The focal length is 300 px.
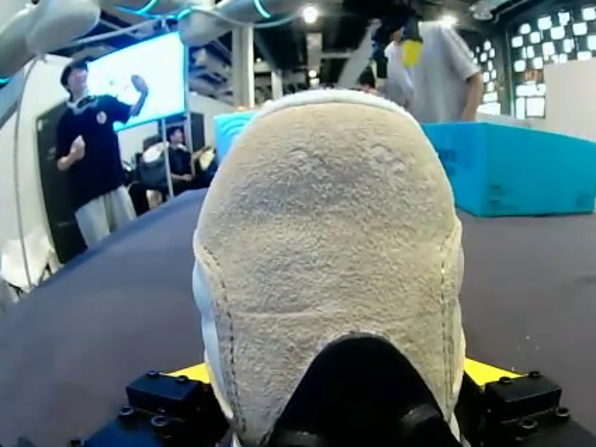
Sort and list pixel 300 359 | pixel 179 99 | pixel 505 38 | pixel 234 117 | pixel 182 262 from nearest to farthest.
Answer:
pixel 300 359, pixel 182 262, pixel 179 99, pixel 234 117, pixel 505 38

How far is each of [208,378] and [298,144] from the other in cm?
8.1

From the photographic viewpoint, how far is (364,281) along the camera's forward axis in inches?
2.87

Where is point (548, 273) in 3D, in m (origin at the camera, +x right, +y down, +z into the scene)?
(0.224, 0.041, 0.193)

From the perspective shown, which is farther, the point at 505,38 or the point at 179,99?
the point at 505,38

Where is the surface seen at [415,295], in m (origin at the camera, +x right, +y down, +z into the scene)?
(0.031, 0.019, 0.072)

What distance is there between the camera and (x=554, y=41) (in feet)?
10.31

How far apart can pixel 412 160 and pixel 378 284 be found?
3.6 cm

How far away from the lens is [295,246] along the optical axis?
7.6cm

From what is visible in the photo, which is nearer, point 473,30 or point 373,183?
point 373,183

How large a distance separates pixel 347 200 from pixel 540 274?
23.6 cm

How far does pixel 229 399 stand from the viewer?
7.6 cm

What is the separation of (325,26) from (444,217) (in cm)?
673.9

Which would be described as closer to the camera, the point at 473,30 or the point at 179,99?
the point at 179,99

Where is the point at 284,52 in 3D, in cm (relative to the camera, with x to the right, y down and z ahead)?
(-43.4, -382.1, 585.5)

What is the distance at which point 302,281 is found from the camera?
0.244 feet

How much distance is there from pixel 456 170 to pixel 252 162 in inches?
17.10

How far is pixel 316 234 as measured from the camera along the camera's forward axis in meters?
0.08

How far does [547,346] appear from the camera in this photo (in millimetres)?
117

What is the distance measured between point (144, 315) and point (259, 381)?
0.614 ft

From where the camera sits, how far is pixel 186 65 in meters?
1.76

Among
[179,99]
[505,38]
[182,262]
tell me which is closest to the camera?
[182,262]

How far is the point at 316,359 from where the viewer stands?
6.4 cm
